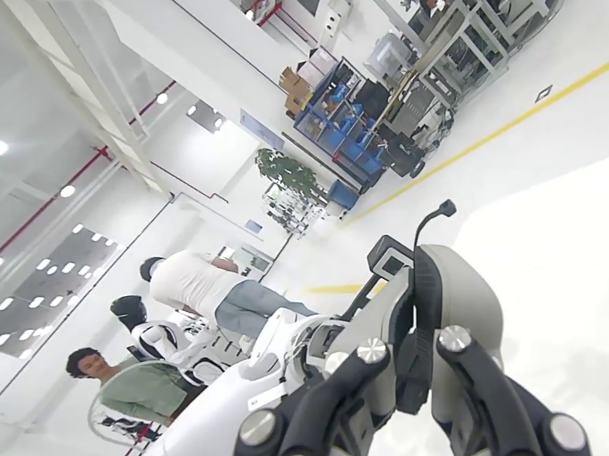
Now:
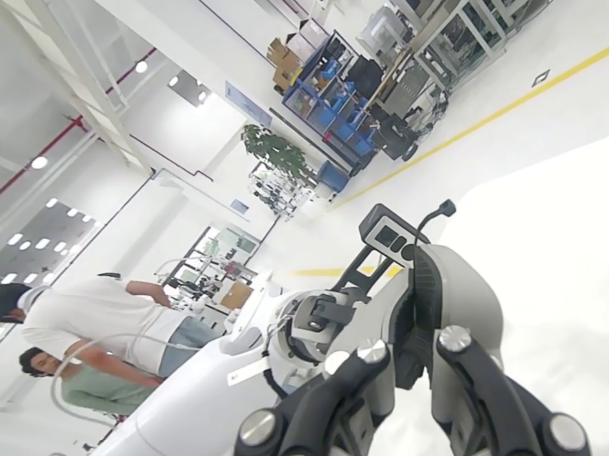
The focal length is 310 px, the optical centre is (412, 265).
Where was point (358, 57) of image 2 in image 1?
[366, 81]
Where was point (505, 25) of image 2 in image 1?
[507, 44]
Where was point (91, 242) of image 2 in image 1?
[113, 264]
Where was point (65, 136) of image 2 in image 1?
[91, 165]
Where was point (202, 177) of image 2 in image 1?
[218, 199]
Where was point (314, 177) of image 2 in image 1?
[325, 196]
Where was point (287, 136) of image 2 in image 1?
[299, 158]
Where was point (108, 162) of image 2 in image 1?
[131, 188]
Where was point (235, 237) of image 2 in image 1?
[249, 257]
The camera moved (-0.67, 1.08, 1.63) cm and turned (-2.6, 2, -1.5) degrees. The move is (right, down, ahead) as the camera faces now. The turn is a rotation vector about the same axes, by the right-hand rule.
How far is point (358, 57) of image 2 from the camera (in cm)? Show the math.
In image 1: (366, 81)
Lens distortion: small
Corrected for the turn = (366, 81) rotated by (2.6, -2, 1.5) degrees = (359, 59)
Disparity in y = 59 − 57 = 2 px, too small to triangulate
Depth by eye ≈ 399.9 cm
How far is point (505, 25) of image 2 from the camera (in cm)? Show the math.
In image 1: (507, 44)
Lens distortion: small
Corrected for the turn = (507, 44) rotated by (2.6, -2, 1.5) degrees = (504, 27)
Disparity in y = 27 − 25 = 2 px, too small to triangulate
Depth by eye ≈ 329.3 cm
